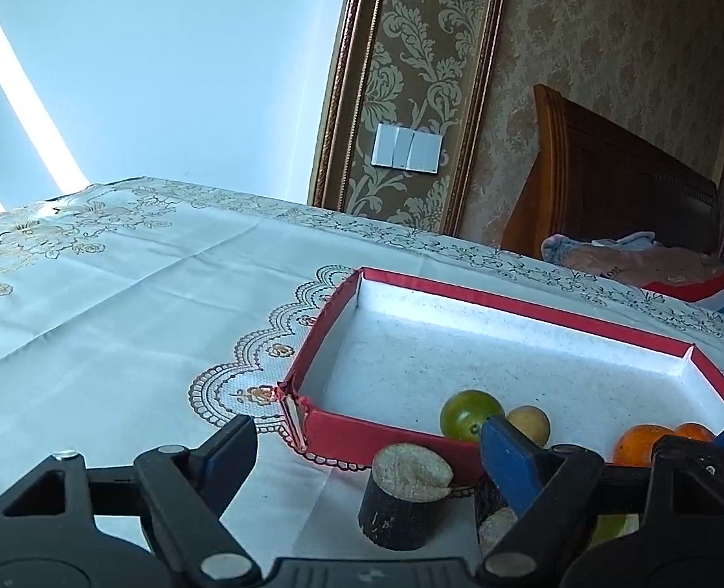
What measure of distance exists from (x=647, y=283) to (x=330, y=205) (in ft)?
2.77

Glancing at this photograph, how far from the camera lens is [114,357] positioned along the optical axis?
0.27 m

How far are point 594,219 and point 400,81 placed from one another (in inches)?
31.54

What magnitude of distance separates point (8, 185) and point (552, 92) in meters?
1.34

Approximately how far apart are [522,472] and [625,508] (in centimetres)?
2.7

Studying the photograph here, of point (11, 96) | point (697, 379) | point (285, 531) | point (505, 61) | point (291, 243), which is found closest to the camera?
point (285, 531)

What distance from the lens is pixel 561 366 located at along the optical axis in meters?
0.36

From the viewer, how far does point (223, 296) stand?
374 millimetres

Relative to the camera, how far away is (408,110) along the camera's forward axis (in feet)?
3.25

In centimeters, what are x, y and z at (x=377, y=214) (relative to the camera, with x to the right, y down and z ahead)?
(3.3, -17.4, 105.6)

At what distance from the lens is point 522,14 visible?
1.10 meters

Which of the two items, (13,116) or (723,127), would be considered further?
(723,127)

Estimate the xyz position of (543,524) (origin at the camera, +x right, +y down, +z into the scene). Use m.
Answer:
(0.029, 0.037, 0.068)

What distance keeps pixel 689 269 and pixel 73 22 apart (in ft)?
6.20

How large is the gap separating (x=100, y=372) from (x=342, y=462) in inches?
5.83

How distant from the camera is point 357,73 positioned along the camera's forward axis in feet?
2.92

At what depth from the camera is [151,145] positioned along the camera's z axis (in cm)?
82.0

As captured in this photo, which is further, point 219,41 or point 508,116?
point 508,116

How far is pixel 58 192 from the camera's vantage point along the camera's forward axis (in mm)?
761

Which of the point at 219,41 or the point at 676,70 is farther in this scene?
the point at 676,70

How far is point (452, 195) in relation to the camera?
1.15 meters

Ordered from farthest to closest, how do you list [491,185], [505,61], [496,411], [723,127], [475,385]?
1. [723,127]
2. [491,185]
3. [505,61]
4. [475,385]
5. [496,411]

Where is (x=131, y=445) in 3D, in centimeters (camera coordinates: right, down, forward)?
(-10.8, 7.0, 20.2)
